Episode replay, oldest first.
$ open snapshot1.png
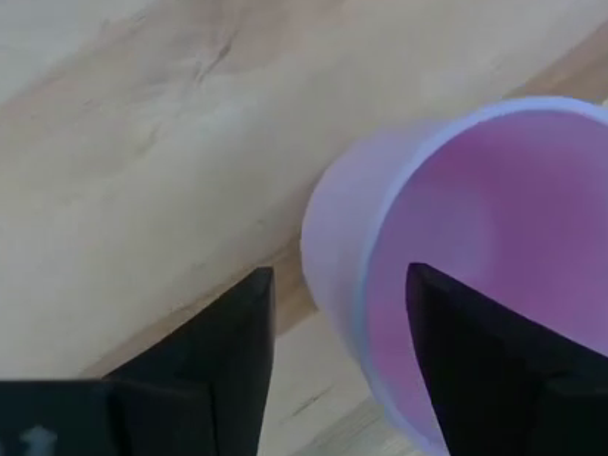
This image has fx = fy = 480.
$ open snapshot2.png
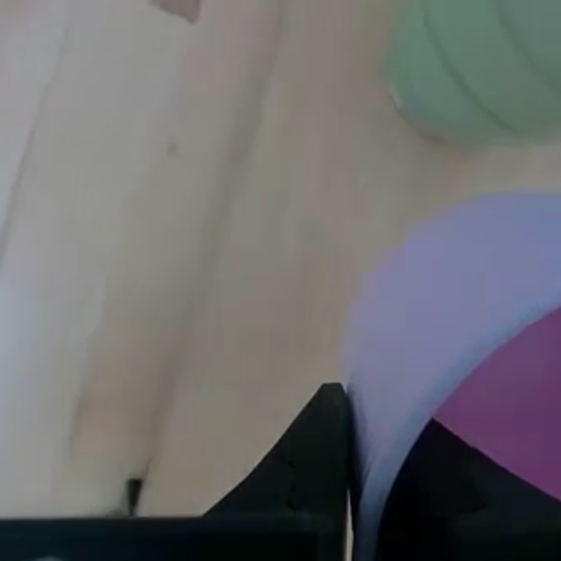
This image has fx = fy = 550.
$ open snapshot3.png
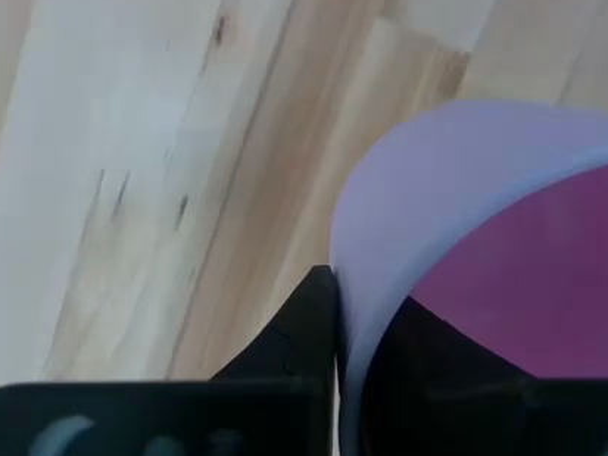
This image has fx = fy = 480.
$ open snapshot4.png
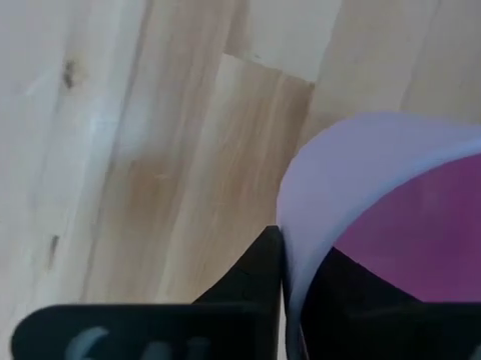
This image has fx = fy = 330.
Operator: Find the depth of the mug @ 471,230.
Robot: Roughly 12.5 centimetres from the viewpoint.
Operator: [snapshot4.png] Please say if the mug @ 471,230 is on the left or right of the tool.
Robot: Hmm, right.
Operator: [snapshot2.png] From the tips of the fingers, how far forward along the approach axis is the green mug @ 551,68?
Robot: Around 4.2 centimetres to go.
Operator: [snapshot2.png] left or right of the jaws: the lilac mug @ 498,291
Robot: Right.
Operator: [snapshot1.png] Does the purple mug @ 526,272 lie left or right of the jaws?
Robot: The purple mug @ 526,272? right.
